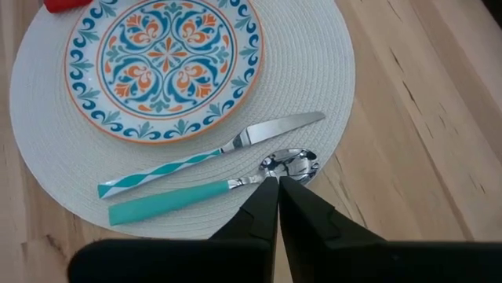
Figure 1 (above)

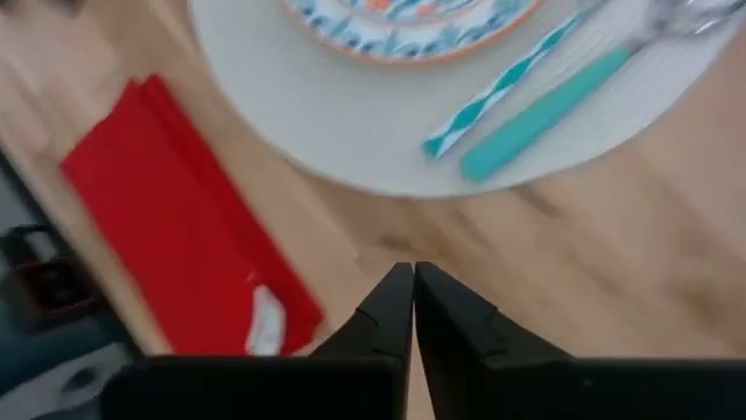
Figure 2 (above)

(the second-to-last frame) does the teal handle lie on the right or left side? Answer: Left
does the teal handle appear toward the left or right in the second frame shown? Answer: Right
